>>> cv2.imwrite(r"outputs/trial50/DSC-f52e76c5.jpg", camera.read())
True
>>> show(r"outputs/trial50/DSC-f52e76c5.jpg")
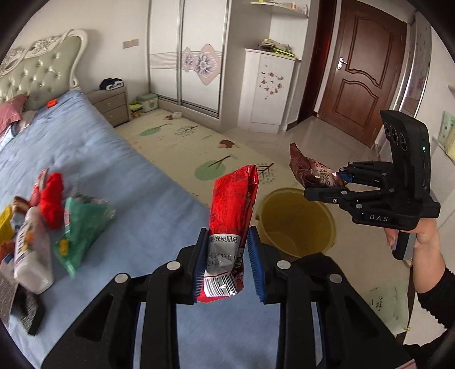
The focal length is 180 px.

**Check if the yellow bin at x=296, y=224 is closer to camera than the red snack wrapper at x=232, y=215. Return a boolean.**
False

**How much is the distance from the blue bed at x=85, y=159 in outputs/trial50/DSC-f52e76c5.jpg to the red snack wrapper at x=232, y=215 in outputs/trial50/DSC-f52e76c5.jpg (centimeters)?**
37 cm

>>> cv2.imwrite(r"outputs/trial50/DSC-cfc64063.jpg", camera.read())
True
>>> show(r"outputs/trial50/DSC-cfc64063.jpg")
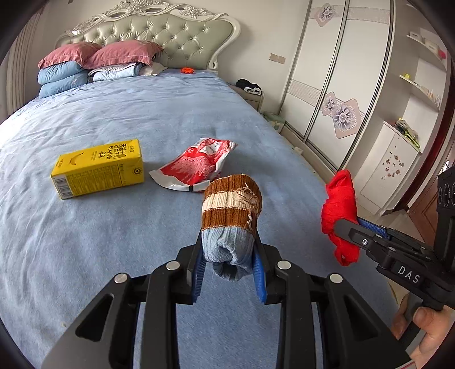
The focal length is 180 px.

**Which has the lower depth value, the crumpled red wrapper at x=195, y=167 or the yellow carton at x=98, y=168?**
The yellow carton

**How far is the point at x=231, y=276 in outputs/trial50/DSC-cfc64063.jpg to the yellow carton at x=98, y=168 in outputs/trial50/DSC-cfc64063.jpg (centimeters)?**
17 cm

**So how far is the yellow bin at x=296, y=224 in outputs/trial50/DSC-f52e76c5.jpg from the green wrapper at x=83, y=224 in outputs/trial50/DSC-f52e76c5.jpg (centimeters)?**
75 cm

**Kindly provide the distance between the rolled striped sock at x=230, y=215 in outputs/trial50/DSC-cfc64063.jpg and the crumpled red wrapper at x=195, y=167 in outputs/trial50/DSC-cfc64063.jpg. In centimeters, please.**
14 cm

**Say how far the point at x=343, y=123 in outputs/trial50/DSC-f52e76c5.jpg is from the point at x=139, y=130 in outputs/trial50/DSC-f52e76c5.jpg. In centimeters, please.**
249 cm

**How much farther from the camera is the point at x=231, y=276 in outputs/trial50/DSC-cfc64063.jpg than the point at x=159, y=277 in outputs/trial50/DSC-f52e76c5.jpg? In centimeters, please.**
4 cm

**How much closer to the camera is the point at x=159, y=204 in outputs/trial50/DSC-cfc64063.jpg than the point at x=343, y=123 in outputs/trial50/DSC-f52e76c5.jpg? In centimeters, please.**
173 cm

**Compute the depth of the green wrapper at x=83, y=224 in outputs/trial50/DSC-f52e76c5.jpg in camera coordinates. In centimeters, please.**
15 cm

